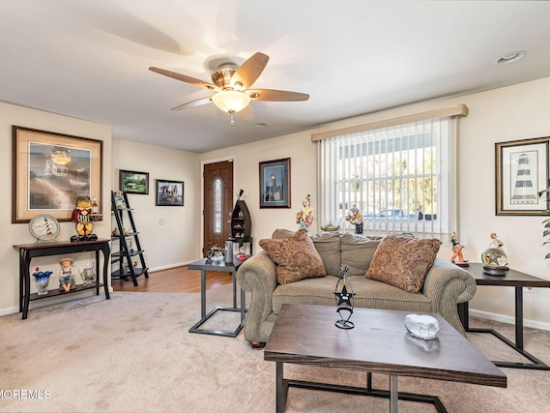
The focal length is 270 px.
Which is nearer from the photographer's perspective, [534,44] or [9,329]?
[534,44]

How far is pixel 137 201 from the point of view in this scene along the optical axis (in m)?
4.88

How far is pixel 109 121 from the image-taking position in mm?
3664

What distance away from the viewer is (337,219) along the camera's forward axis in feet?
12.8

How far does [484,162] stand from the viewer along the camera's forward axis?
2961mm

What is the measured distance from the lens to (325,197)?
158 inches

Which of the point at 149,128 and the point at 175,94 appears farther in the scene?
the point at 149,128

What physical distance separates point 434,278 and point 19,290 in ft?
13.9

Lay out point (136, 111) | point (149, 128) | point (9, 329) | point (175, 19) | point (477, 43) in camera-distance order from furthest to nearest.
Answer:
point (149, 128) > point (136, 111) > point (9, 329) > point (477, 43) > point (175, 19)

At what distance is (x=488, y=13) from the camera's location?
1.75 metres

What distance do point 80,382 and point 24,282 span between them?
1.97 metres

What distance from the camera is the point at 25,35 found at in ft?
5.99

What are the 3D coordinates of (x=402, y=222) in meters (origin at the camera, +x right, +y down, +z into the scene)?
(1.56, 0.20, 3.39)

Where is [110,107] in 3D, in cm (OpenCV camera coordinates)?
(-198, -118, 317)

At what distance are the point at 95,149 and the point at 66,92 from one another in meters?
1.09

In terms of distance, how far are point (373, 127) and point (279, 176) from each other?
65.8 inches

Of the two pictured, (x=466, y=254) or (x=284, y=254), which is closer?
(x=284, y=254)

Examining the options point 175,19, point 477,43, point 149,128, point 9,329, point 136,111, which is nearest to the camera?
point 175,19

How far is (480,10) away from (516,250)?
7.51 ft

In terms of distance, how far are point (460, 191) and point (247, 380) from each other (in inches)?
114

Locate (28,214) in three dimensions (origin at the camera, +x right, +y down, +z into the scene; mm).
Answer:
(-2962, 92, 3127)

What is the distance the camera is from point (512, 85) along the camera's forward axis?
9.20 ft

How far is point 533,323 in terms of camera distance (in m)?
2.73
